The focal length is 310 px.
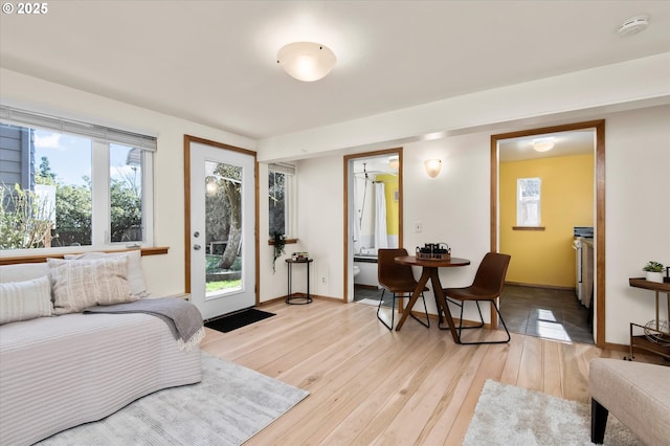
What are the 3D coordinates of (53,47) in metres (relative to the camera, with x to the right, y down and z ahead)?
(-1.88, -1.17, 2.09)

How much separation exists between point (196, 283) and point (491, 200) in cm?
347

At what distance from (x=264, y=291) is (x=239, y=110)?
2.47 meters

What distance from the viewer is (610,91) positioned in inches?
91.5

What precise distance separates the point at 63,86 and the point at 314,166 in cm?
303

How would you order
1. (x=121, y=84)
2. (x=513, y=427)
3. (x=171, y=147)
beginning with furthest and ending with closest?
(x=171, y=147) → (x=121, y=84) → (x=513, y=427)

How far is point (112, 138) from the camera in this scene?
2941 mm

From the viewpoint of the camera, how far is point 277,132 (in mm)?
4062

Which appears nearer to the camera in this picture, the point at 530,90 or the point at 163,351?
the point at 163,351

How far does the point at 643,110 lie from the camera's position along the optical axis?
9.11 feet

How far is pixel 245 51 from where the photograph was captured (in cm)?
213

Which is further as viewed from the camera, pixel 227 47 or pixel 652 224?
pixel 652 224

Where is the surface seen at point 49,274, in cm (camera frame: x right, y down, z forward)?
(-208, 38, 228)

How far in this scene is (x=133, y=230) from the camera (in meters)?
3.18

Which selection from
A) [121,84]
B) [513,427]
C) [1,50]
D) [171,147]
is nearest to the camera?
[513,427]

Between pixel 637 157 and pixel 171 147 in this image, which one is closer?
pixel 637 157

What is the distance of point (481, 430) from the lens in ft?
5.75

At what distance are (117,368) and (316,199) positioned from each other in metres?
3.39

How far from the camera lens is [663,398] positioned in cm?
133

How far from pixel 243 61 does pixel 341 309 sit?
3.18m

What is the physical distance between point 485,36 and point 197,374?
9.88 feet

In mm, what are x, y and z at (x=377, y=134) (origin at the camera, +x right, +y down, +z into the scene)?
(459, -957, 3387)

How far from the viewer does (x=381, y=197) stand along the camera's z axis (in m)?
6.83
